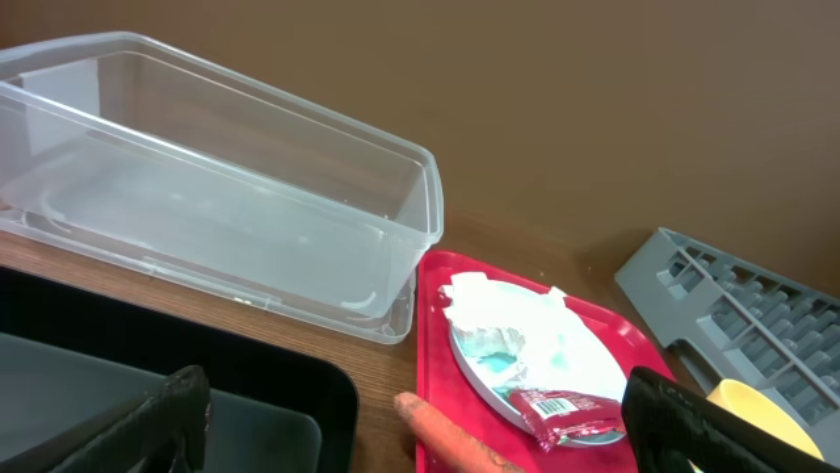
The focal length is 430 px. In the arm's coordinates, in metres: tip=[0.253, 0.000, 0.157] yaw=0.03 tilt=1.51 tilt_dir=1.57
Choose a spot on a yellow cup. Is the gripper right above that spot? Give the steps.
Yellow cup: pixel (733, 394)
Going straight down, the gripper lands: below the picture
Offset right in the picture ≈ 0.306 m
Offset up in the picture ≈ 0.160 m
Picture right, in the arm's axes = (cos(yaw), sin(yaw)) = (cos(0.03), sin(0.03)) = (1.000, 0.030)
Picture up, in the arm's axes = (-sin(yaw), cos(yaw)) = (-0.030, 1.000)
Move = offset right · picture right + offset up · picture up = 0.306 · (1.000, 0.030) + 0.160 · (-0.030, 1.000) = (0.301, 0.169) m
Target = tip + move = (0.253, 0.000) + (0.301, 0.169) = (0.554, 0.169) m
Length of the move = √(0.301² + 0.169²) = 0.345 m
Lined up (within 0.02 m)? 0.345 ≥ 0.02, so no
